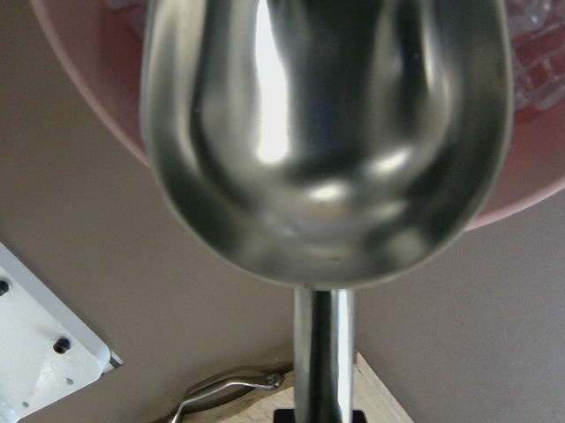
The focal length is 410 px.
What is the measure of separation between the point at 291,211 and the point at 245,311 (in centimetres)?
18.6

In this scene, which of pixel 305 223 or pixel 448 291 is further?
pixel 448 291

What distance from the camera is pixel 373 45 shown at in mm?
118

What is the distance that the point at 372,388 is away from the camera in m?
0.282

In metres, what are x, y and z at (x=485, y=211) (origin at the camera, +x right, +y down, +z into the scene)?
(0.064, 0.001, 0.129)

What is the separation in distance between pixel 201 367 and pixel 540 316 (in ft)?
0.782

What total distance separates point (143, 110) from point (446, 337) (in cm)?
24.5

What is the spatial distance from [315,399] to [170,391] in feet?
0.887

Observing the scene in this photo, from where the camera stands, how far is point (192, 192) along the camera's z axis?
4.43 inches

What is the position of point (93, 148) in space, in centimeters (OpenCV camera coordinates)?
(-11.4, -3.7, 24.4)

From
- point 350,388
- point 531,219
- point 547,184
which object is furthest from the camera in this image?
point 531,219

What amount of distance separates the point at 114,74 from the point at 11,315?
0.778 ft

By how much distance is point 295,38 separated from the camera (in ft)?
0.388

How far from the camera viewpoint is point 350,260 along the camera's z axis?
11.1 centimetres

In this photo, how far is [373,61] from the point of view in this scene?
11.8 centimetres

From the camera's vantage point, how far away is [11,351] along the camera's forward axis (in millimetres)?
310

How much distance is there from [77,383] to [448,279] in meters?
0.285

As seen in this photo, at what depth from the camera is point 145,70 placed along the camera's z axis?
110 millimetres

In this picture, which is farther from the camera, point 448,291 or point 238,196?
point 448,291

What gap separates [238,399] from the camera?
315 mm

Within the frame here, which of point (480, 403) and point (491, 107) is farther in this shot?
point (480, 403)

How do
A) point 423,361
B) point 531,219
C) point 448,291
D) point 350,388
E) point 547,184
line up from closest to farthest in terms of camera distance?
point 350,388 → point 547,184 → point 531,219 → point 448,291 → point 423,361

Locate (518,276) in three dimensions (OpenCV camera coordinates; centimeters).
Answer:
(14.2, 4.0, 24.6)
